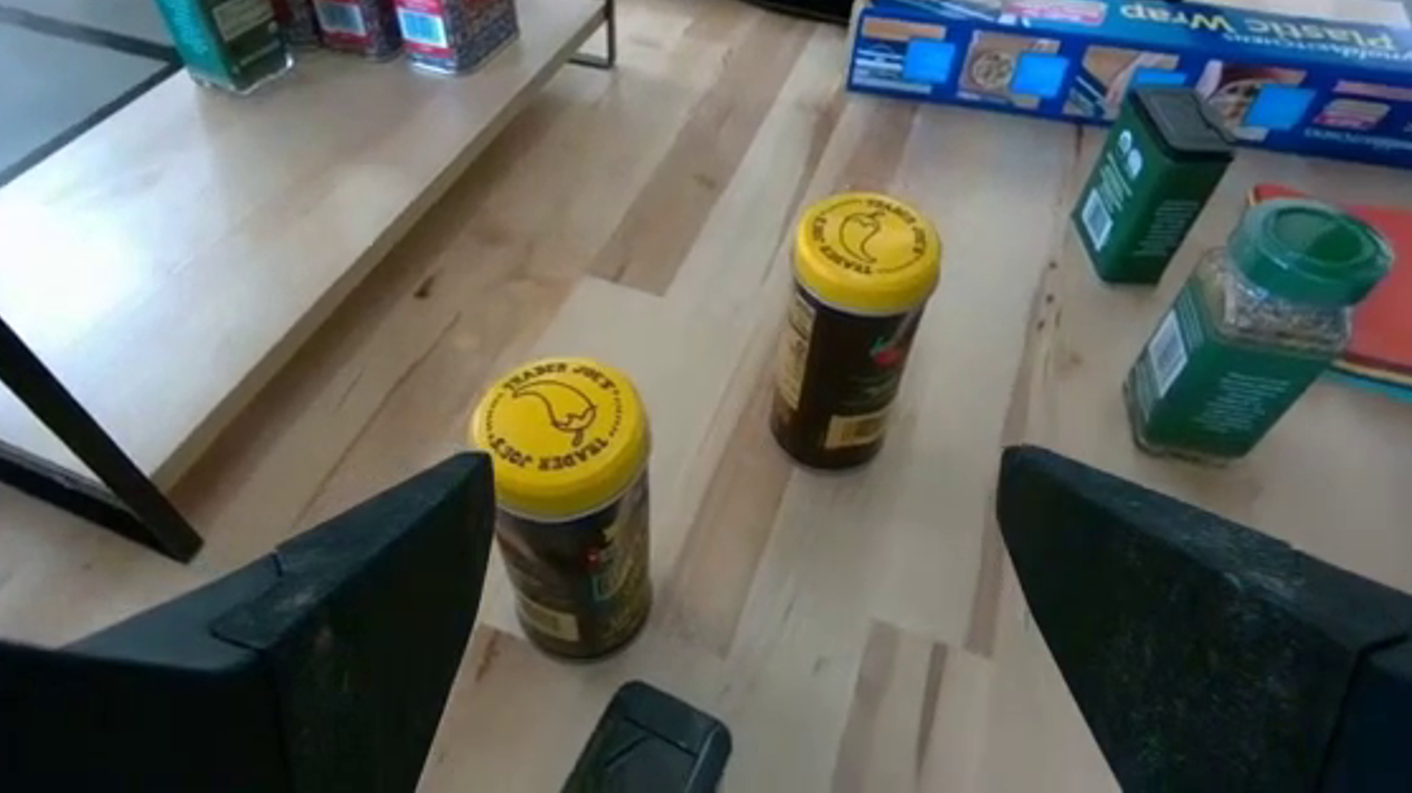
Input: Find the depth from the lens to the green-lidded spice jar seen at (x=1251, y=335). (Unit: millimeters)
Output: Around 287 millimeters.
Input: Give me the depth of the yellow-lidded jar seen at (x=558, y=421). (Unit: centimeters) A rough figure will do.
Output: That's 22 centimeters.
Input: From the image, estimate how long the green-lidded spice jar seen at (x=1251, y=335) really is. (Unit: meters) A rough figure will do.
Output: around 0.11 meters
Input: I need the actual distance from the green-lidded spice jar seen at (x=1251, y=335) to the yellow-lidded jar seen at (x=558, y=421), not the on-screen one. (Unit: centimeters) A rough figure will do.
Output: It comes to 25 centimeters.
